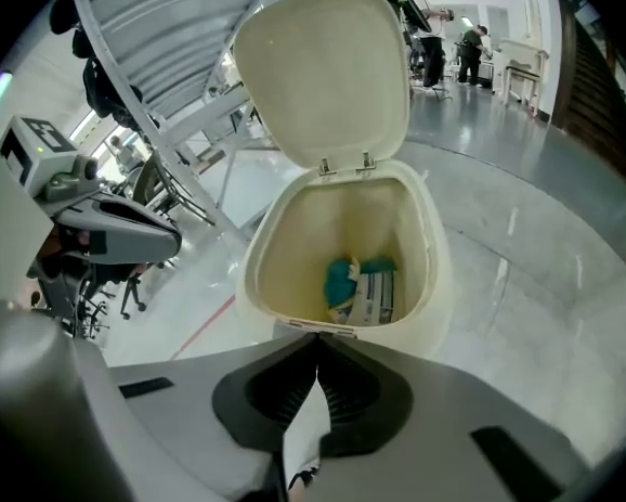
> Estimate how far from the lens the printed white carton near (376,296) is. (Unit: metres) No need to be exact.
0.36 m.
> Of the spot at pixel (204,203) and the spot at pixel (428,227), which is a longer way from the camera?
The spot at pixel (204,203).
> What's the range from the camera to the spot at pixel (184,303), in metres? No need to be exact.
0.84 m.
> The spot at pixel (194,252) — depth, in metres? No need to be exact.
1.09 m.
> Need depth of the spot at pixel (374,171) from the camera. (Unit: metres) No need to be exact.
0.21 m.
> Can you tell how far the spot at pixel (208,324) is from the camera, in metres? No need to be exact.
0.71 m.
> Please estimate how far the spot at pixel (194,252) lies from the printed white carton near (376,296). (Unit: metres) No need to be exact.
1.28 m.
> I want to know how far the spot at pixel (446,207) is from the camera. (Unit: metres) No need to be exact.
0.48 m.
